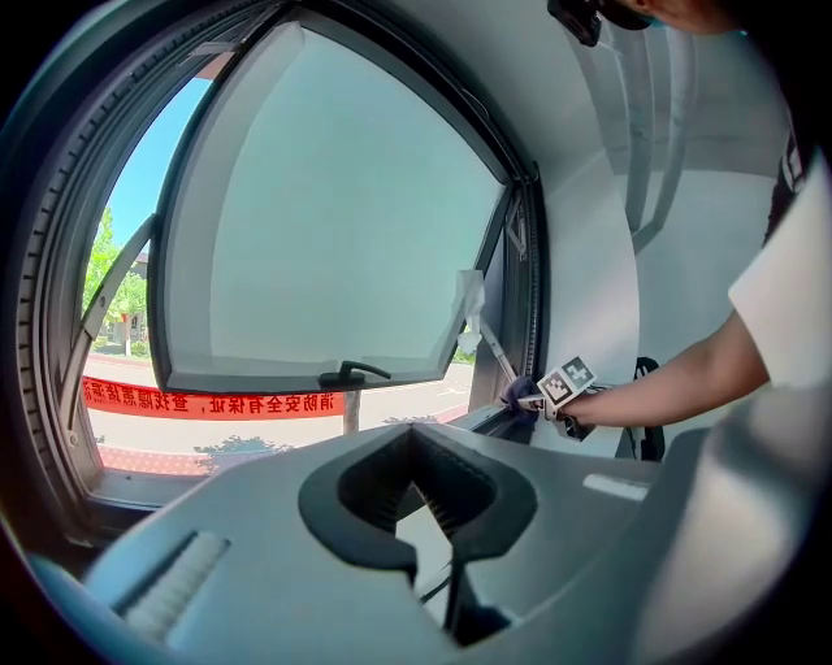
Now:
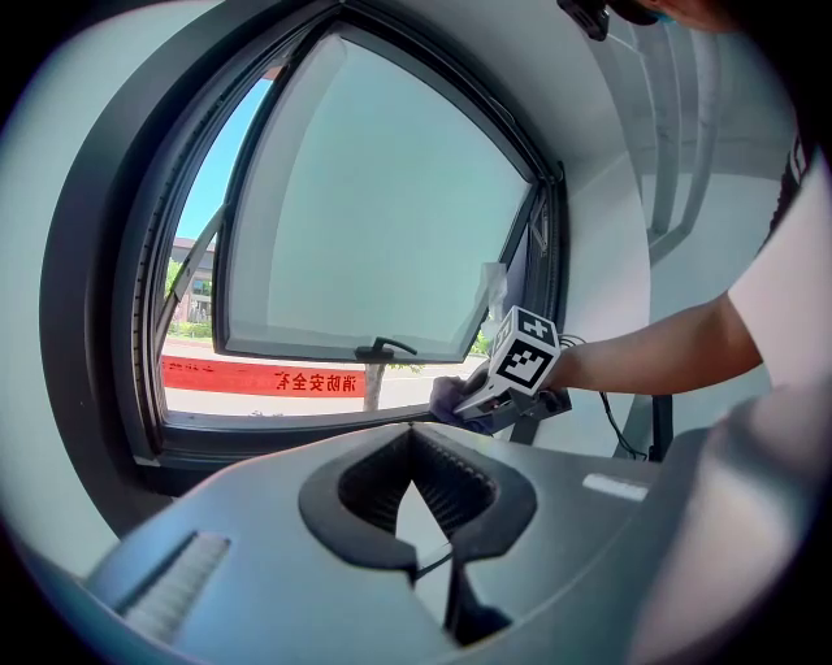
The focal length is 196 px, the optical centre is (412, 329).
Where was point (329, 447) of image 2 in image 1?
on the gripper
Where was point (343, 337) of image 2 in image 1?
[304, 364]
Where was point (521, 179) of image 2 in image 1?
[495, 181]
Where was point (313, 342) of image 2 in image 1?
[268, 372]
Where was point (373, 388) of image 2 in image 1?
[353, 407]
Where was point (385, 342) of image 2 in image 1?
[353, 366]
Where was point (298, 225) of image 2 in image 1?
[241, 234]
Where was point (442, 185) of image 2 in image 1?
[411, 185]
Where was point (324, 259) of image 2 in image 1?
[273, 273]
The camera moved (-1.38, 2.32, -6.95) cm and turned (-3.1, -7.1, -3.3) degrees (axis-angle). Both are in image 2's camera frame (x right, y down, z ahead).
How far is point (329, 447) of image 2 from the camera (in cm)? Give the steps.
In image 1: it moves with the camera, so can't triangulate
Depth by eye ≈ 7.8 cm
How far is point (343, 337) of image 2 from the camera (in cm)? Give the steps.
In image 1: (304, 364)
Lens distortion: too large to triangulate
Depth by eye ≈ 51.5 cm
